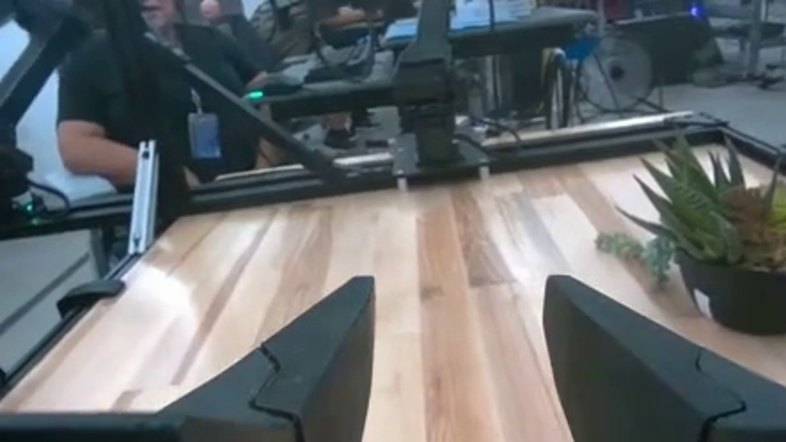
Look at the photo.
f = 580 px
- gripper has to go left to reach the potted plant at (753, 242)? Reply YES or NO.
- NO.
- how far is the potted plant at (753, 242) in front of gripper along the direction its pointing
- 231 millimeters in the pointing direction.
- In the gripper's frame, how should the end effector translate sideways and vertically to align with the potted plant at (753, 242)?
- Move 206 millimeters to the right and 95 millimeters down.
